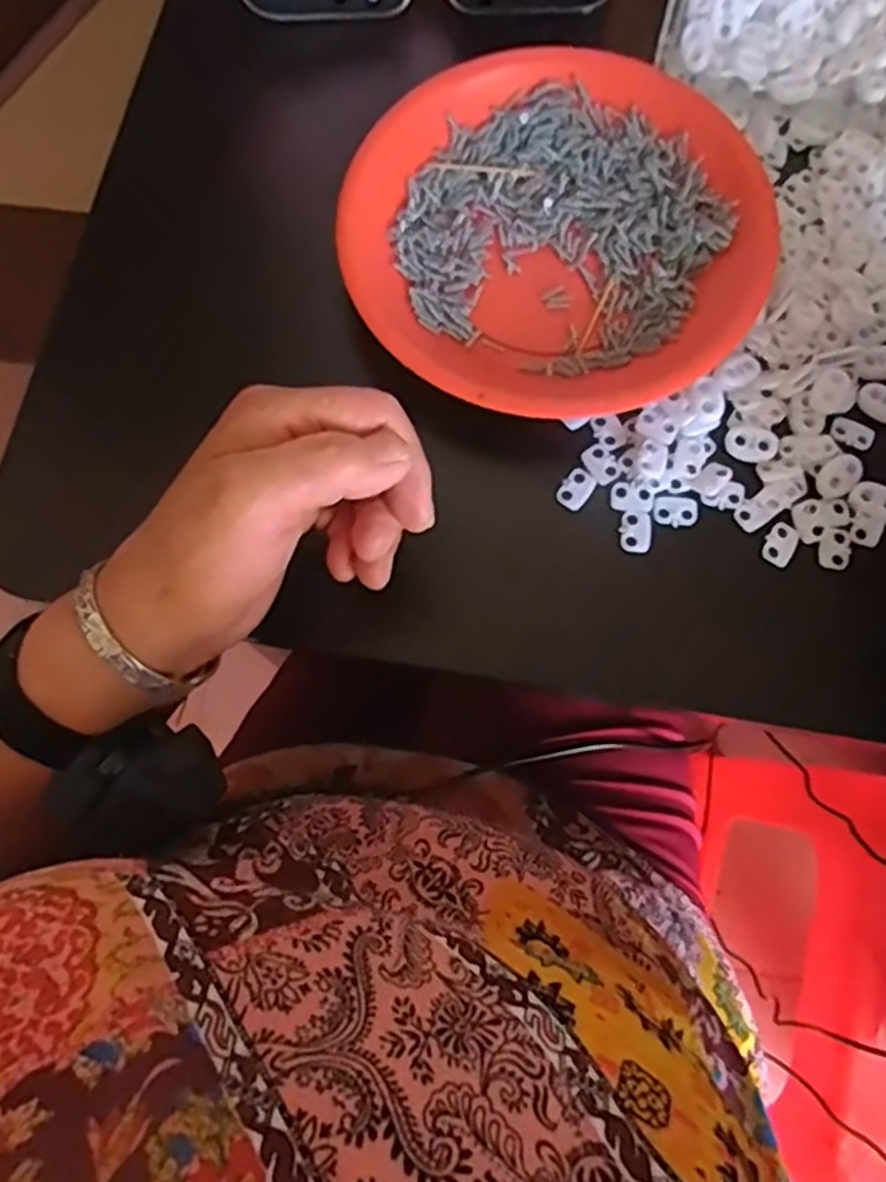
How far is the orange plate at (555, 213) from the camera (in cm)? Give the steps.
Edges: (334, 235), (780, 235)
Physical size ≈ 20.9 cm
Apparent size = 780 - 334 = 446 px
Focal length ≈ 800 px
Distance from the camera = focal length * physical size / apparent size = 800 * 20.9 / 446 = 37.5 cm
